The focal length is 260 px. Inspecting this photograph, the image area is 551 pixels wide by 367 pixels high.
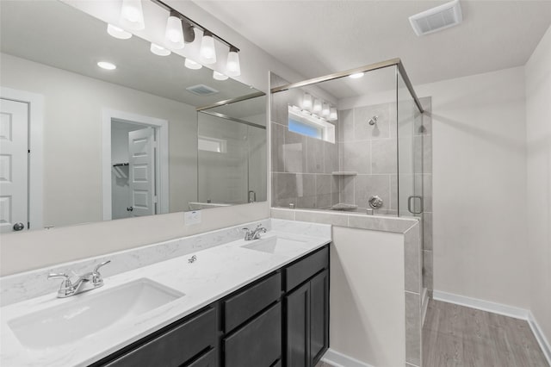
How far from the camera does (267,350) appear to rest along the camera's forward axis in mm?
1354

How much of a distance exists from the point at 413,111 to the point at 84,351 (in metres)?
2.97

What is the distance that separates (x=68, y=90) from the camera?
1163mm

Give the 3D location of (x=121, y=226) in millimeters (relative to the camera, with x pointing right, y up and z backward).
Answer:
(-793, -220, -1354)

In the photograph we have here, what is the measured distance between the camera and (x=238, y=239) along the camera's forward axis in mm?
1975

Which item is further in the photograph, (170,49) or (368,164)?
(368,164)

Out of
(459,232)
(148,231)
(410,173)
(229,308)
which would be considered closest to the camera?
(229,308)

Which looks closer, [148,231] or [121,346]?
[121,346]

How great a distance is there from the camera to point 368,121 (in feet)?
11.0

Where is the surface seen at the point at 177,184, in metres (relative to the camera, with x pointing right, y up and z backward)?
(-0.61, -0.01, -1.63)

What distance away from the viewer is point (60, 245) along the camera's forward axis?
1146 millimetres

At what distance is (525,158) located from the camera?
2.62 meters

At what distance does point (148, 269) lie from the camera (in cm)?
136

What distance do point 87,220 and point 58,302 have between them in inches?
14.3

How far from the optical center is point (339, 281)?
78.0 inches

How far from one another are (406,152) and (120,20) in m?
2.24

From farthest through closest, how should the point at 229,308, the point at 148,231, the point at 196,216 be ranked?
the point at 196,216, the point at 148,231, the point at 229,308

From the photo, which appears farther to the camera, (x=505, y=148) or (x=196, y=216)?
(x=505, y=148)

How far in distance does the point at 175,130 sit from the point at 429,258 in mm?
3066

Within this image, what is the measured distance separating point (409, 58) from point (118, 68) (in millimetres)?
2448

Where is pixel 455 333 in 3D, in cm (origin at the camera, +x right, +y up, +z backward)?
(162, -135, -236)

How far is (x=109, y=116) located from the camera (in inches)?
51.1

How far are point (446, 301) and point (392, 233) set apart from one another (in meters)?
1.97
